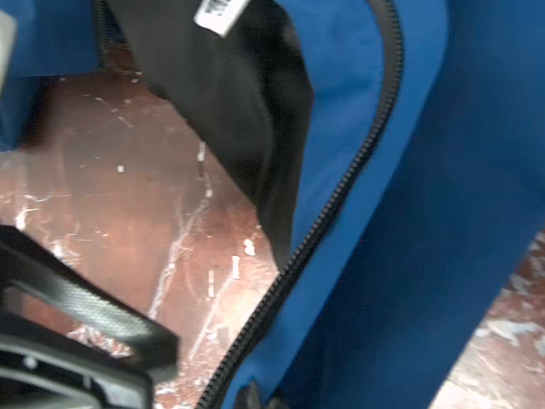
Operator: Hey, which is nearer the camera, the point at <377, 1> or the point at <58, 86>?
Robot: point at <377, 1>
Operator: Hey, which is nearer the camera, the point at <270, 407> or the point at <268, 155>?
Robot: point at <270, 407>
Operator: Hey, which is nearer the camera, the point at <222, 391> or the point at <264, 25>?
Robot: point at <222, 391>
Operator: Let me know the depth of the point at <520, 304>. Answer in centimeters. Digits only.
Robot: 16.1
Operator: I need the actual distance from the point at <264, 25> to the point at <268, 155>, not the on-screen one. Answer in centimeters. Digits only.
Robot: 5.8
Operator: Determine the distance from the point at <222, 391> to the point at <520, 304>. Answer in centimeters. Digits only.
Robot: 13.1
